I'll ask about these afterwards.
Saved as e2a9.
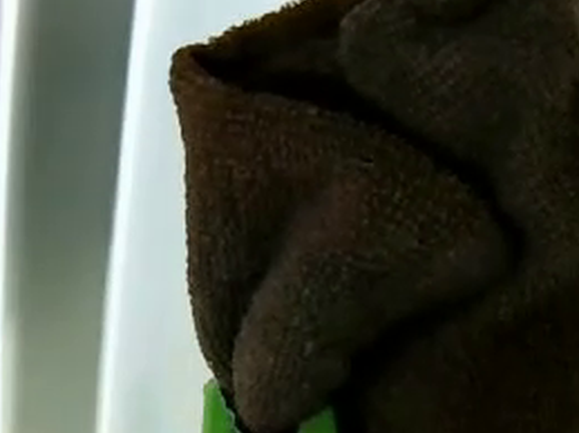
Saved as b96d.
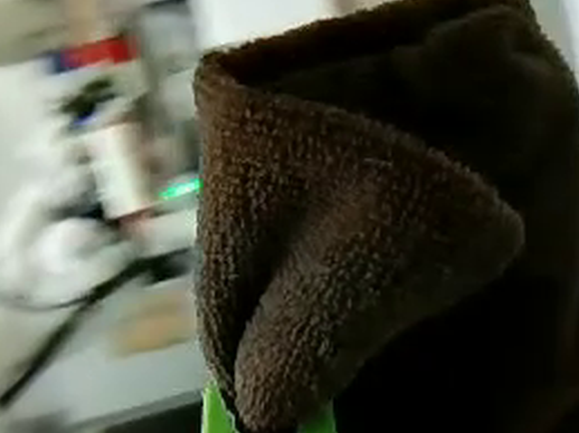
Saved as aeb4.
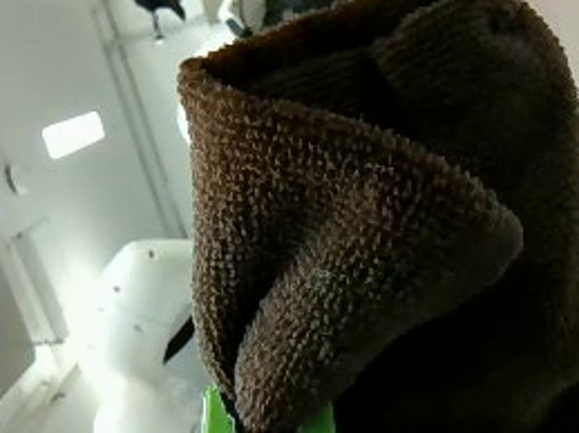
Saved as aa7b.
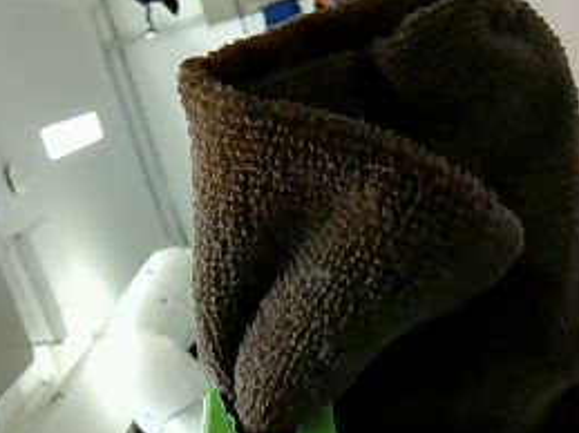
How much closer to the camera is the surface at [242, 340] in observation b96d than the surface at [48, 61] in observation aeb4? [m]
4.516 m
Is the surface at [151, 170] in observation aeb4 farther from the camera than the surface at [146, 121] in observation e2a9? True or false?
true
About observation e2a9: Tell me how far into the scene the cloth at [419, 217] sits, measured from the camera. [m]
roughly 0.120 m
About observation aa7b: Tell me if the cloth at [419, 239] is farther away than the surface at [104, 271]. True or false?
false
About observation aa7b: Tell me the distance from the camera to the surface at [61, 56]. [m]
roughly 4.894 m
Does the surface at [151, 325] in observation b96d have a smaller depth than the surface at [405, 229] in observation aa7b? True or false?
false
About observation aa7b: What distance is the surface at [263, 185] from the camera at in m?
roughly 0.131 m
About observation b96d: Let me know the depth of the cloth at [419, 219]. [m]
roughly 0.119 m
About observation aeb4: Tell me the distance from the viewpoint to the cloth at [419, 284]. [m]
roughly 0.120 m
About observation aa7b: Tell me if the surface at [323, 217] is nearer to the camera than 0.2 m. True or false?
true
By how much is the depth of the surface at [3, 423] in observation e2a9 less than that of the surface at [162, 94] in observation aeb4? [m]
5.599 m
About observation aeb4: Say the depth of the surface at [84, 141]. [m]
roughly 4.833 m
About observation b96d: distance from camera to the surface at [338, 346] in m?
roughly 0.123 m
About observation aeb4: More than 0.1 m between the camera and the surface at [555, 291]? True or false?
true
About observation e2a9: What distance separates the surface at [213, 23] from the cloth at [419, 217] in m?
roughly 0.067 m
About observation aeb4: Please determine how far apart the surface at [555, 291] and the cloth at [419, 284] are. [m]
roughly 0.033 m
